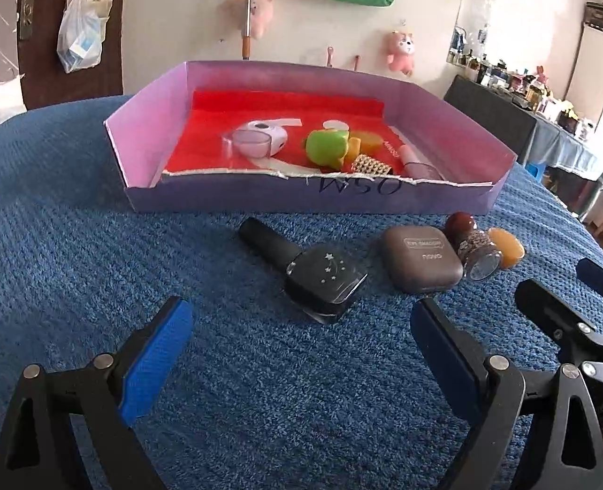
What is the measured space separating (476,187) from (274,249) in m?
0.168

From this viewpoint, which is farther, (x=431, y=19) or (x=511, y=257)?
(x=431, y=19)

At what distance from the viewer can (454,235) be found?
189 mm

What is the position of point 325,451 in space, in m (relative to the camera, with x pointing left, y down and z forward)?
(-0.010, 0.085, 0.097)

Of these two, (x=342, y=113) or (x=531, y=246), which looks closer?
(x=531, y=246)

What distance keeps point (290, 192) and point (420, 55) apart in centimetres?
155.3

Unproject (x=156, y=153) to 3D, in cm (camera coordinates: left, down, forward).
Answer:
(12.3, -7.5, 21.5)

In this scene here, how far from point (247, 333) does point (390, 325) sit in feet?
0.244

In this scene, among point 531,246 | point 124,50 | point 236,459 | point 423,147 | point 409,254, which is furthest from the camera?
point 124,50

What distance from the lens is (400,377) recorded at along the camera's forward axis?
12.5 cm

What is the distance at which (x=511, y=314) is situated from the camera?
0.157 m

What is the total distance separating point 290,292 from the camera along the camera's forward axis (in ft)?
0.480

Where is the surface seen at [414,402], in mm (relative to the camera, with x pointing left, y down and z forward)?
(-53, 75, 115)

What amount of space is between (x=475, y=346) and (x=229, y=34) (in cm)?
145.3

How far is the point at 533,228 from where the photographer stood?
23.9cm

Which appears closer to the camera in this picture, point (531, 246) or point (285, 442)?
point (285, 442)

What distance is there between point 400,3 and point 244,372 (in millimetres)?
1613

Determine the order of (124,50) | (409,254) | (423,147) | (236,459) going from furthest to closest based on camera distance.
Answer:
(124,50) → (423,147) → (409,254) → (236,459)

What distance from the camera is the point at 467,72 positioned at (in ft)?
4.099

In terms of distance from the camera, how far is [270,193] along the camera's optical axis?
0.584 feet

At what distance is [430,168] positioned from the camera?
244 millimetres

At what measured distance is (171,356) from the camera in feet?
0.300

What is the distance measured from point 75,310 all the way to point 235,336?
0.091m
